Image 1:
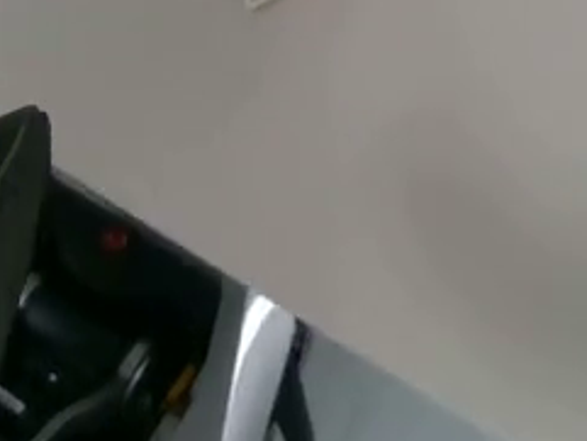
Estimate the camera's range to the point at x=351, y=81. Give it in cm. The camera is 27.4 centimetres from the point at x=351, y=81.
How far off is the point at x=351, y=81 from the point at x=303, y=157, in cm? Around 3.1 centimetres.
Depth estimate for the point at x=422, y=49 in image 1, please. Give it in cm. Approximately 27.1 centimetres.
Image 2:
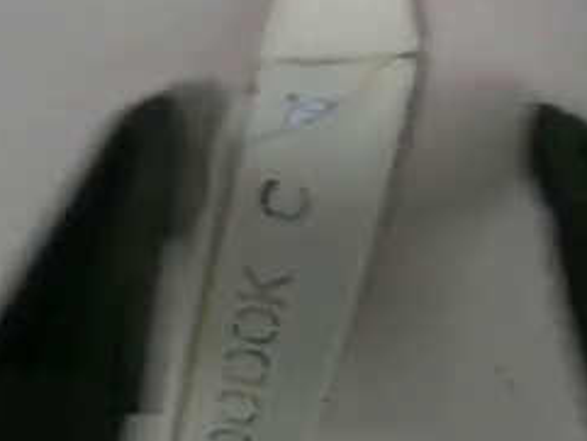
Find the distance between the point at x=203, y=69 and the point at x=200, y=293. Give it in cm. Approximately 3.8 centimetres.
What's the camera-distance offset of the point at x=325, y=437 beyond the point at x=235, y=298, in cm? Around 2.0 centimetres, I think.
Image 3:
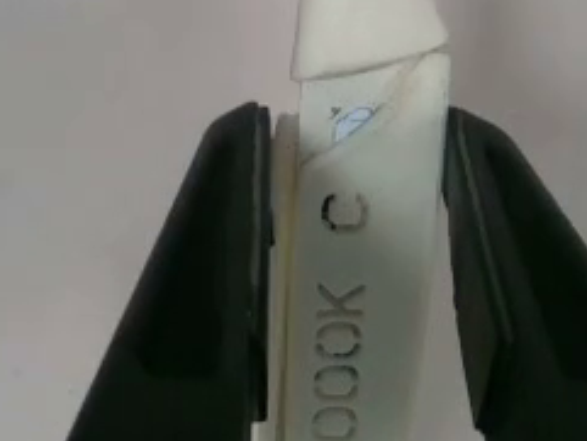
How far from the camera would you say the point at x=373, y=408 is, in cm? I'd estimate 12.4 centimetres.
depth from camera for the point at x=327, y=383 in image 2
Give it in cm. Its depth is about 13.5 centimetres.
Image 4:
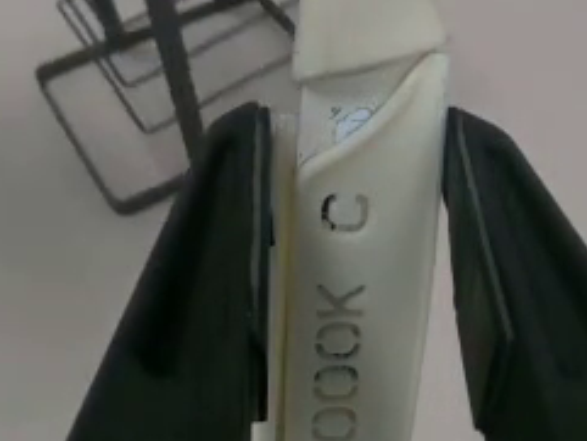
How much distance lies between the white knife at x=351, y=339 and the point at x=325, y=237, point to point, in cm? About 1.6 centimetres.
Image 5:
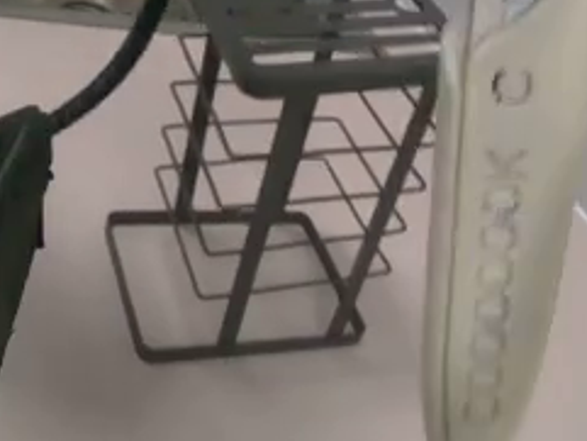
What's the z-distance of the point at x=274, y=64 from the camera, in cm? The depth is 37.1 centimetres.
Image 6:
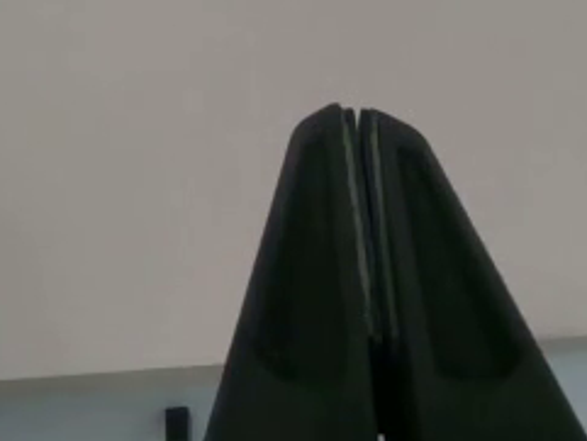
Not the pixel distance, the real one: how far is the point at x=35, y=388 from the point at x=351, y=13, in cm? Around 22.9 centimetres, point to point.
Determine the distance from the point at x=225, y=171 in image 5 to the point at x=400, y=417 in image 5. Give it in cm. ~24.7 centimetres
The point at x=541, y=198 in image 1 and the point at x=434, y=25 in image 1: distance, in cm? Roughly 6.9 centimetres.
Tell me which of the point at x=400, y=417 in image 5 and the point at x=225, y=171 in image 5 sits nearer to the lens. I'd say the point at x=400, y=417 in image 5.
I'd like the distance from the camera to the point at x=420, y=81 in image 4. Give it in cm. I'd estimate 10.8 centimetres.
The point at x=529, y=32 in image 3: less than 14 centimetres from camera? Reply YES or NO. NO.
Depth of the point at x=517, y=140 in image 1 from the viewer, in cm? Looks like 26.8 centimetres.
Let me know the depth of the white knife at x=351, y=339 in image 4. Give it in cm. The camera is 11.7 centimetres from the white knife at x=351, y=339 in image 4.
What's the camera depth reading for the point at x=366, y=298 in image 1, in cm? It's roughly 27.7 centimetres from the lens.
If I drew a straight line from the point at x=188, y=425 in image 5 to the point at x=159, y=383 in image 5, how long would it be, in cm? That's roughly 3.1 centimetres.
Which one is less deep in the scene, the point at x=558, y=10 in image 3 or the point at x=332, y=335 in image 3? The point at x=332, y=335 in image 3 sits closer.
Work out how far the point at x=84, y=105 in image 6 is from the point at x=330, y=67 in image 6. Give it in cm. It's about 11.7 centimetres.
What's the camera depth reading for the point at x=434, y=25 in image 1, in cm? 27.0 centimetres or so.
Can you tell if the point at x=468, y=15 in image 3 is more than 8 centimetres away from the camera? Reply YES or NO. YES.
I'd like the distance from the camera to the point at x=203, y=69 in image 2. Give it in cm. I'd estimate 13.4 centimetres.
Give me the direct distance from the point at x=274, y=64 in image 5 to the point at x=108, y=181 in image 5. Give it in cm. It's about 26.0 centimetres.
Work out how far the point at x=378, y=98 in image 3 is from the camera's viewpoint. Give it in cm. The camera is 11.1 centimetres from the point at x=378, y=98 in image 3.
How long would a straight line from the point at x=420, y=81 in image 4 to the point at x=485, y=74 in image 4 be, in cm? Best guess: 44.2 centimetres.
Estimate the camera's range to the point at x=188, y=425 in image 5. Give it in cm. 46.3 centimetres or so.
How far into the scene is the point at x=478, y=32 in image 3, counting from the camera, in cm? About 21.1 centimetres.
